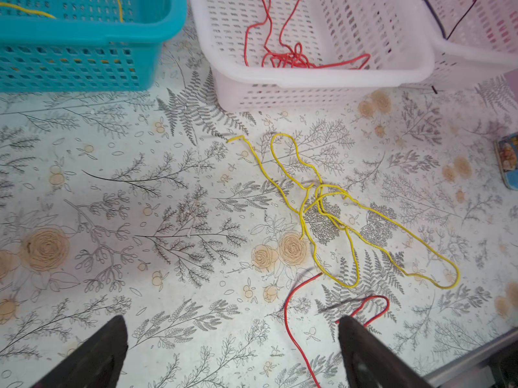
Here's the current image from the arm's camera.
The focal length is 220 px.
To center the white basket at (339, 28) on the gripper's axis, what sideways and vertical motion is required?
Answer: In the end effector's frame, pointing the fingers straight at the white basket at (339, 28) calls for a shift of 6.4 in to the right and 6.3 in up.
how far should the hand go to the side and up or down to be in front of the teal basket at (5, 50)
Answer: Depth aside, aligning with the teal basket at (5, 50) needs a move of 6.8 in to the left and 4.4 in up.
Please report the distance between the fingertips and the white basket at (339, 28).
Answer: The white basket at (339, 28) is located 16.1 in from the end effector's fingertips.
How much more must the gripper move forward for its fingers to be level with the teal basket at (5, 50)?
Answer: The teal basket at (5, 50) lies ahead of the gripper tips, along the gripper axis, by 5.4 in.
